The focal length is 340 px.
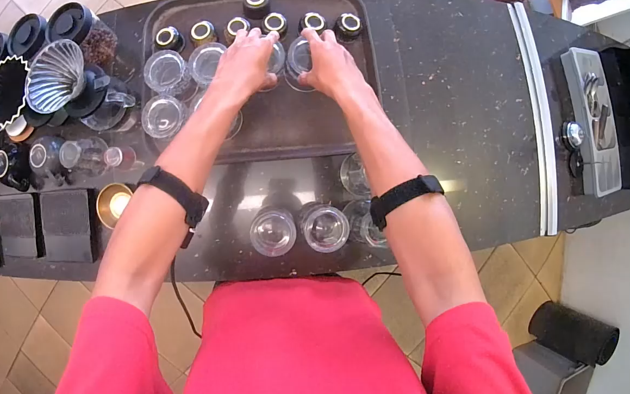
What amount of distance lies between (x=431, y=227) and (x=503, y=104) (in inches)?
22.88

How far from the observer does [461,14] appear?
2.238 ft

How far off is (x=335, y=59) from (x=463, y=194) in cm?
42.9

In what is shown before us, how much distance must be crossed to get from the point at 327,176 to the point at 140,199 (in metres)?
0.57

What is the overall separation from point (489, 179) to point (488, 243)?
0.15m

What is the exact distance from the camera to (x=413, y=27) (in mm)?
666

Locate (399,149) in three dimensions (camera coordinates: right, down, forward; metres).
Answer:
(0.095, -0.053, 0.367)

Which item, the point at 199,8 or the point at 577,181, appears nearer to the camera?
the point at 199,8

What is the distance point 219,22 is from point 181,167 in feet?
1.32

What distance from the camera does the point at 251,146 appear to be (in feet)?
2.03

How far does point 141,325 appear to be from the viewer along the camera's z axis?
9.55 inches

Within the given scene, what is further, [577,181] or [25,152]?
[577,181]

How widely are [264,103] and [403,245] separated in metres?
0.42

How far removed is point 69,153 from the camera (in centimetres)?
48.9

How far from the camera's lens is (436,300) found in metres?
0.29

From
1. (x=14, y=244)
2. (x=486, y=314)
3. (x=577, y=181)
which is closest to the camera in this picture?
(x=486, y=314)

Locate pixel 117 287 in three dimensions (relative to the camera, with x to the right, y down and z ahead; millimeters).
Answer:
(-173, 83, 254)

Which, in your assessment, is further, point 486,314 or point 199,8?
point 199,8

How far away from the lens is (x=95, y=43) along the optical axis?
538 millimetres

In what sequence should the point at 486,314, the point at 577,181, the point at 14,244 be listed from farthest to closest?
the point at 577,181, the point at 14,244, the point at 486,314

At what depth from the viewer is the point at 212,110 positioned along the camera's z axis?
0.36m

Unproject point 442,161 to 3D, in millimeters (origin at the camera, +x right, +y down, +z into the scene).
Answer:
(272, -72, 676)

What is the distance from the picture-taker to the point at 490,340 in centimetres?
23.2
